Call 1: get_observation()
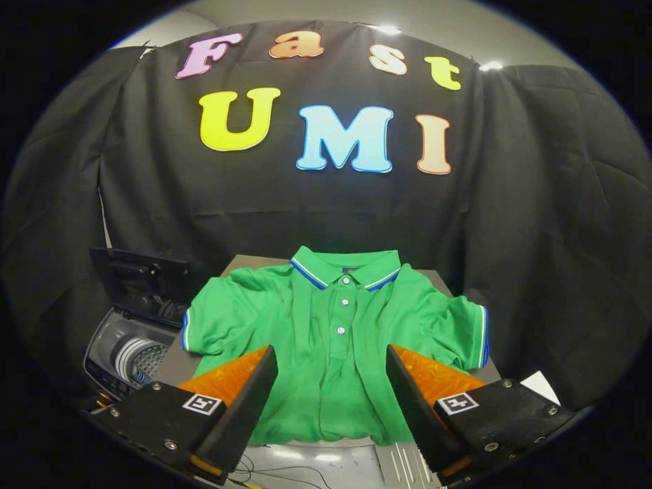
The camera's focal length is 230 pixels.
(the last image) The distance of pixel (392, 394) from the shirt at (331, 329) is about 10.6 cm.
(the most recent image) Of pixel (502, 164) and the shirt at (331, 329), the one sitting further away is pixel (502, 164).
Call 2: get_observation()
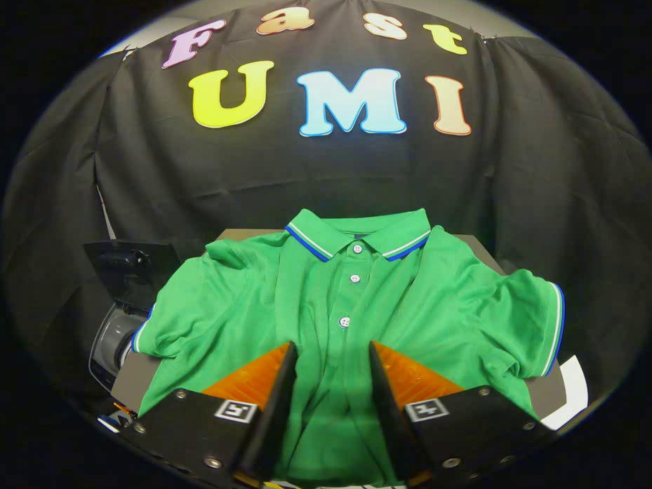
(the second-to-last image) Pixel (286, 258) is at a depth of 93.9 cm.
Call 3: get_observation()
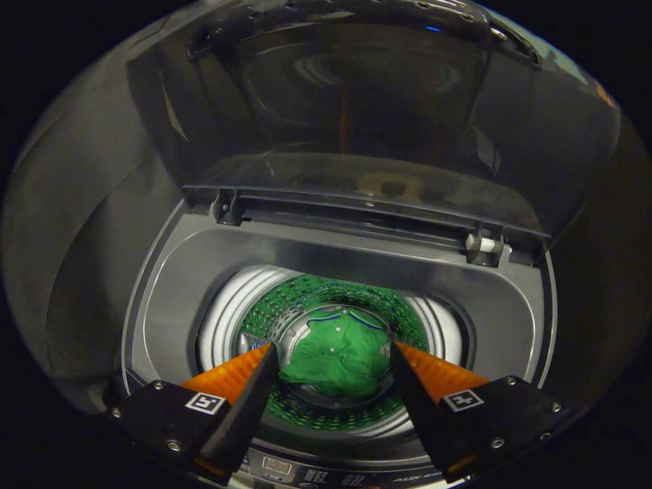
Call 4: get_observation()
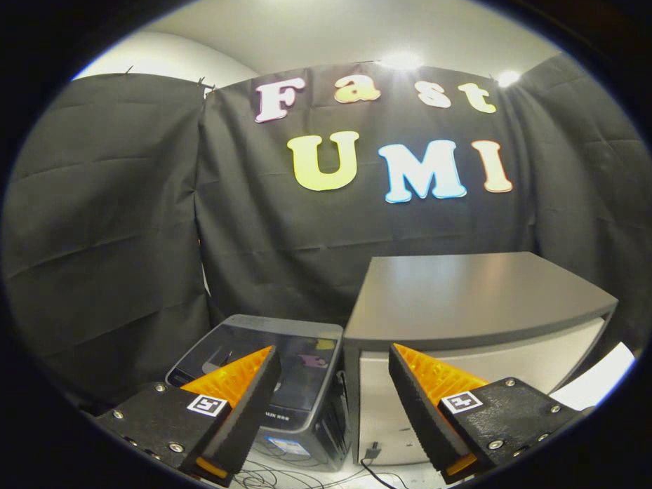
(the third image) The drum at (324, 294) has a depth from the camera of 23.0 cm.
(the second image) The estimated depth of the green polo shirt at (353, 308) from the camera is 17.3 cm.
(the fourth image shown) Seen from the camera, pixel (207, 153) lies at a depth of 92.6 cm.
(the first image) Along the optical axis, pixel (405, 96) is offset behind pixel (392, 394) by 51.9 cm.
